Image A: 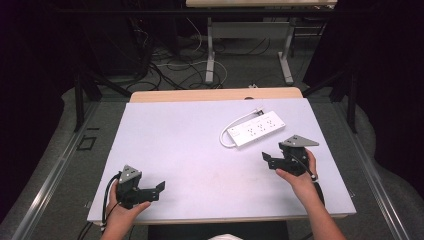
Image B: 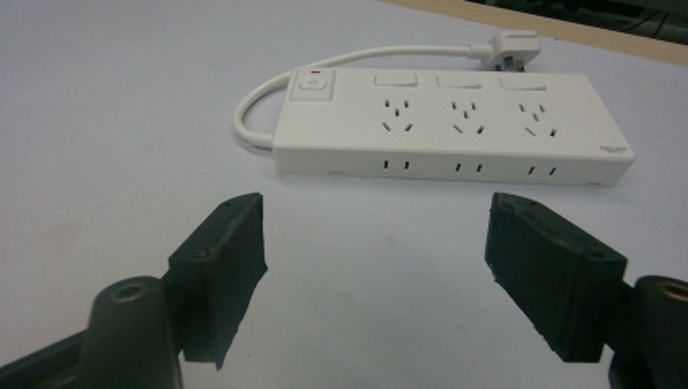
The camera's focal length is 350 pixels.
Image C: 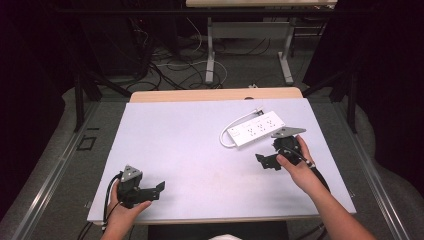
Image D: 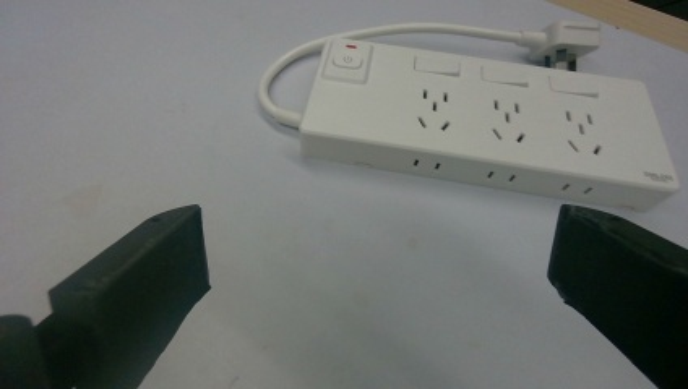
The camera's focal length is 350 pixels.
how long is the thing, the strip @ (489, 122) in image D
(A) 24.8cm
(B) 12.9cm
(A) 24.8cm
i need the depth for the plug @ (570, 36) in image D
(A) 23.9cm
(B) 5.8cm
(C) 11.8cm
(A) 23.9cm
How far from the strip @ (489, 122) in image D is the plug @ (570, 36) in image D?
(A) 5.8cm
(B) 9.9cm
(B) 9.9cm
